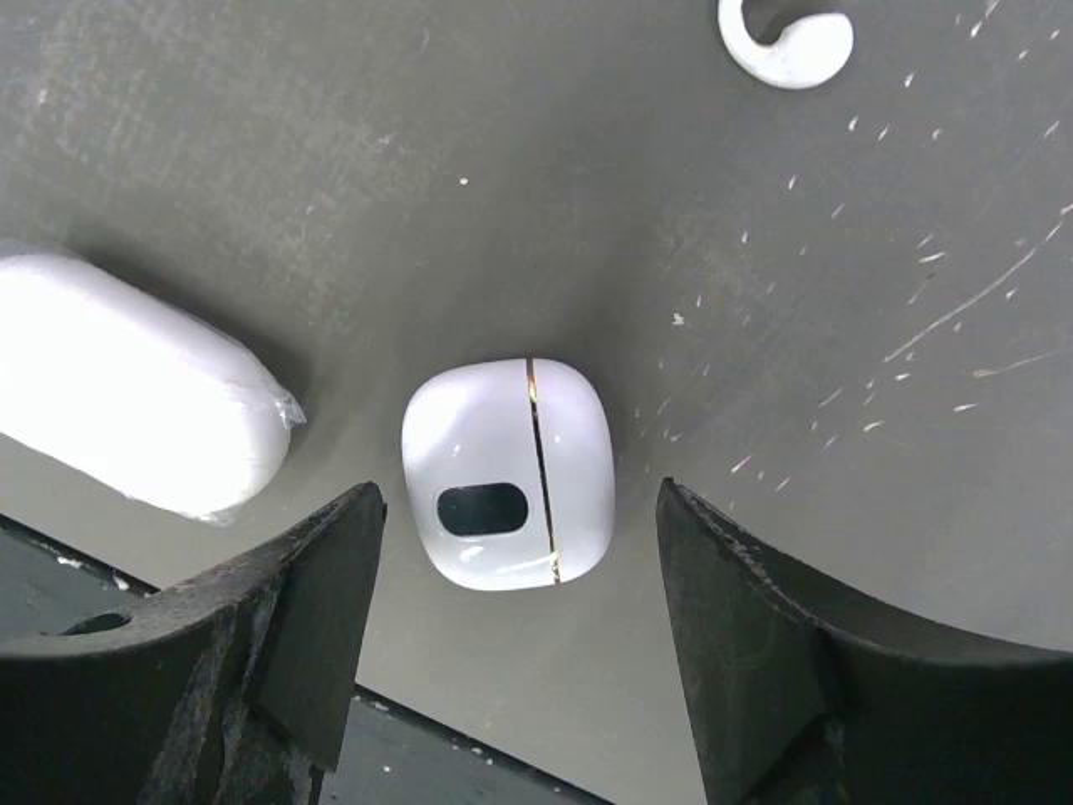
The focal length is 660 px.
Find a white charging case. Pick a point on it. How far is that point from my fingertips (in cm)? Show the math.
Where the fingertips would meet: at (519, 497), depth ≈ 14.9 cm
White charging case: at (508, 465), depth ≈ 13.5 cm
Ahead = object depth - fingertip depth = 13.5 - 14.9 = -1.4 cm
Right of the fingertips ≈ -0.2 cm
Down from the fingertips ≈ -0.8 cm
Straight-line distance = √(ahead² + right² + down²) = √((-1.4)² + (-0.2)² + (-0.8)²) = 1.6 cm
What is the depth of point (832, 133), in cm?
13.3
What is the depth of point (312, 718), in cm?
10.0
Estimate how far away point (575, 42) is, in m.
0.12
